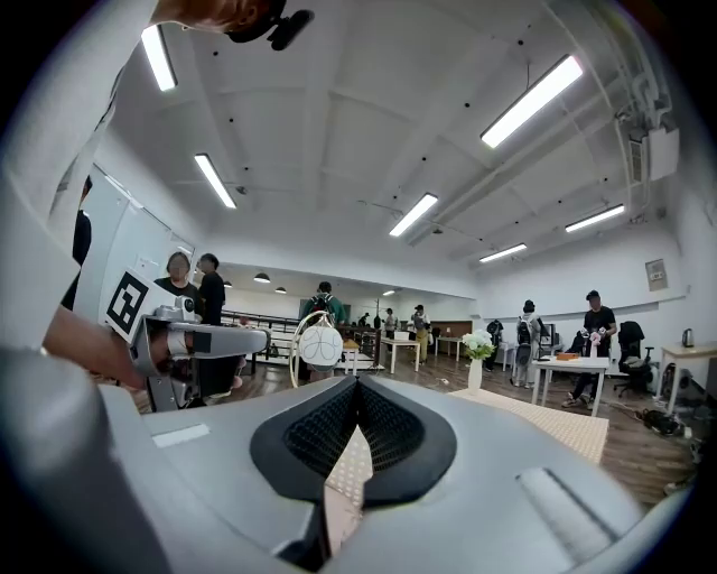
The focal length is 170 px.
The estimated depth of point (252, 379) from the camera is 2216 millimetres.
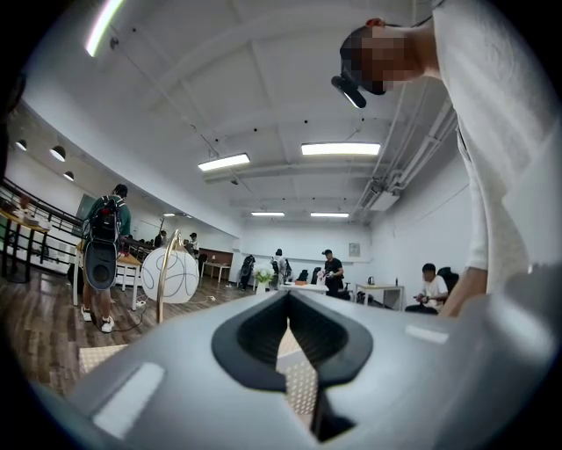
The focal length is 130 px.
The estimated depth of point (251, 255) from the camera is 4976 millimetres.
